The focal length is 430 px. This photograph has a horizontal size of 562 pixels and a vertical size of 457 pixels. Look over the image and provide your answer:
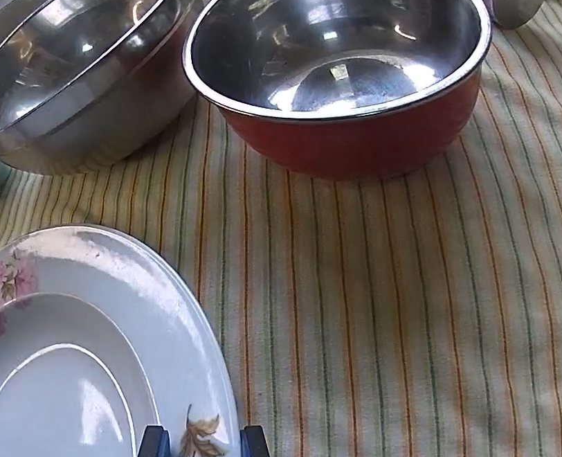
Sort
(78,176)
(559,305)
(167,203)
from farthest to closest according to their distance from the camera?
(78,176) > (167,203) > (559,305)

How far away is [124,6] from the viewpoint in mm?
215

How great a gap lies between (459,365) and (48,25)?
11.32 inches

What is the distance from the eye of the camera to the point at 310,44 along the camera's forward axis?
0.625 feet

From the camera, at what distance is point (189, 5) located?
172mm

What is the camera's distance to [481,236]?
15.1 centimetres

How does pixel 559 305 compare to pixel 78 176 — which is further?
pixel 78 176

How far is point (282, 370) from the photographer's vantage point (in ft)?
0.48

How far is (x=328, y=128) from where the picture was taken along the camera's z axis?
0.388 ft

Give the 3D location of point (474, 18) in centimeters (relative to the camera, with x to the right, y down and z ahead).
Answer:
(7.0, -7.7, 12.8)

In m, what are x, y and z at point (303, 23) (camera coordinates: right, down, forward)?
(0.014, -0.097, 0.186)

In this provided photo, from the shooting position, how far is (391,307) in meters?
0.15

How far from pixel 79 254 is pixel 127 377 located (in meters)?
0.05

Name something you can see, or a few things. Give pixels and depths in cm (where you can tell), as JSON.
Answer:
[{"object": "red-sided steel bowl", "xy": [338, 56], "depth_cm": 19.3}, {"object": "tilted steel bowl", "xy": [82, 63]}]

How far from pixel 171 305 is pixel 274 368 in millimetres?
46

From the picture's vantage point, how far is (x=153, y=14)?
0.508ft

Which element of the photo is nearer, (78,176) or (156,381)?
(156,381)

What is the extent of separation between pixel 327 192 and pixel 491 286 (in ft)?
0.24
